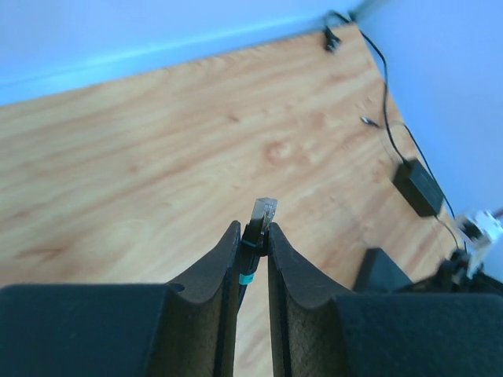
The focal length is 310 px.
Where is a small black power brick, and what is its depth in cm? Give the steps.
Position in the image: (413, 180)
Opposite edges: (400, 164), (438, 212)
Size in pixels = √((438 - 400)² + (212 - 164)²) = 61 px
Actual size ≈ 11.4 cm
Distance = focal length × actual size / size in pixels = 310 × 11.4 / 61 = 57.9 cm
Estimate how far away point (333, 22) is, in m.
0.594
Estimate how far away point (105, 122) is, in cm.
31.8
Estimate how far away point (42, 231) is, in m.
0.268
